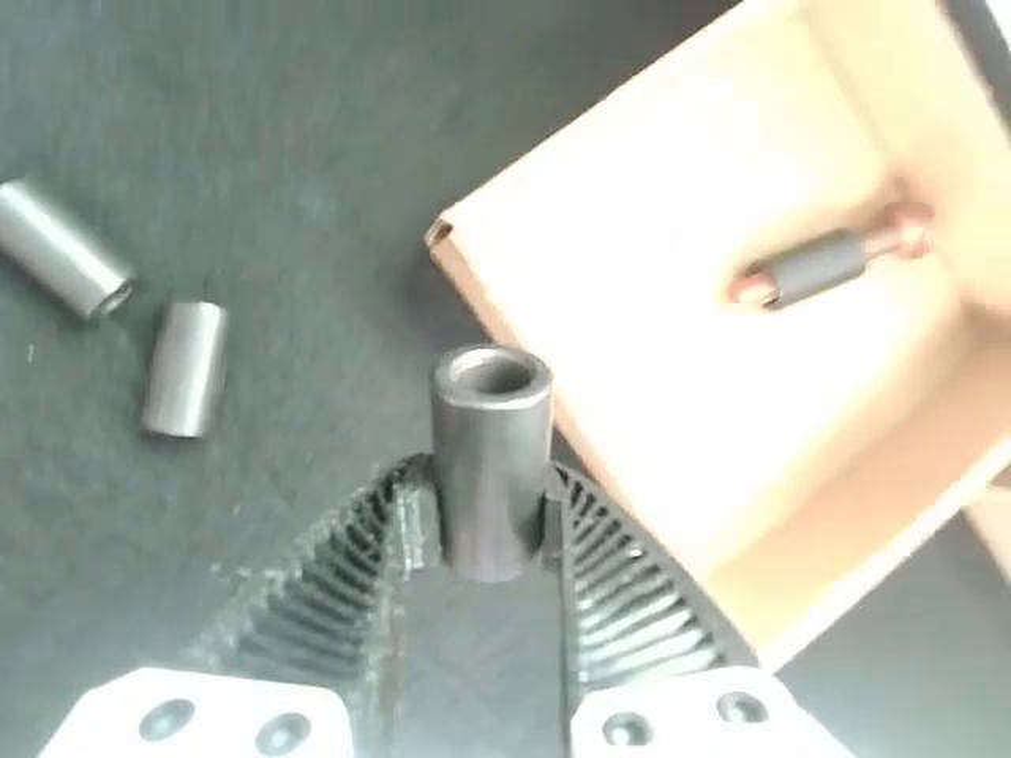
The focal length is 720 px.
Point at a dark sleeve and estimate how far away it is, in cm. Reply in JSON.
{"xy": [492, 450], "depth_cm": 11.0}
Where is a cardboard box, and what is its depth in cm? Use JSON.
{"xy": [632, 316], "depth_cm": 22.2}
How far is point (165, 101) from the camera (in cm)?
18.7
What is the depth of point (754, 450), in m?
0.236
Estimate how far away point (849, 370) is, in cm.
24.3
